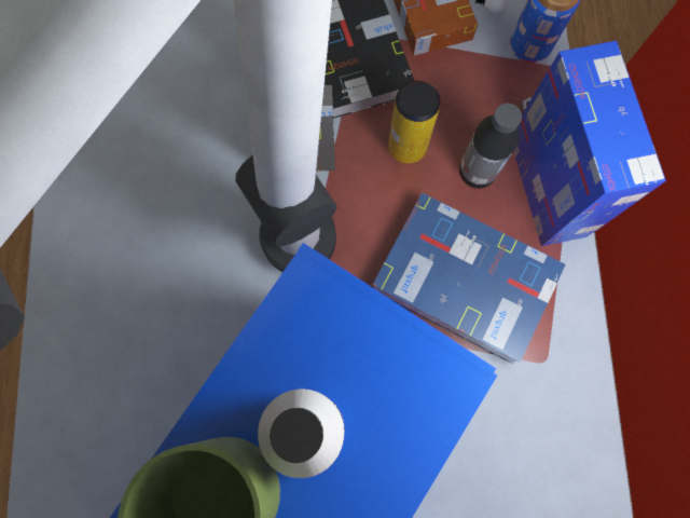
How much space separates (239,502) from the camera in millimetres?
436

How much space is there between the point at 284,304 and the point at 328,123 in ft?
0.978

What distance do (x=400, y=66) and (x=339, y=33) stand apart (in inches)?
3.86

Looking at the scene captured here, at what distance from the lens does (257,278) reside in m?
0.807

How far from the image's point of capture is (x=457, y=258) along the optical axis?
0.775 meters

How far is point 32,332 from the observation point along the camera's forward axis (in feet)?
2.598

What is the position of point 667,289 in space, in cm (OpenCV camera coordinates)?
(64.6, 6.1, 123.6)

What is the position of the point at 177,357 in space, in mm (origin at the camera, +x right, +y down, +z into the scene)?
(-213, 125, 784)

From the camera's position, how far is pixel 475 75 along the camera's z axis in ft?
2.872

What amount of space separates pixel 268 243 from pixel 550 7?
45.5 centimetres

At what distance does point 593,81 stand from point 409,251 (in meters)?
0.284

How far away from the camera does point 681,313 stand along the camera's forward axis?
1187mm

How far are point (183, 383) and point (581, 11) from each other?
154.3 centimetres

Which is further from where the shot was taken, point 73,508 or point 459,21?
point 459,21

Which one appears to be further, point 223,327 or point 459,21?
point 459,21

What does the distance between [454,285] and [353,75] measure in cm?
31.9

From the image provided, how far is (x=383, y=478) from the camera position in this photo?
17.45 inches

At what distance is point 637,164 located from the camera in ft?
2.030

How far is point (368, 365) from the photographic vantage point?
0.462 metres

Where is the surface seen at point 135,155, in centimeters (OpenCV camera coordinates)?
(-28.8, -14.1, 84.9)
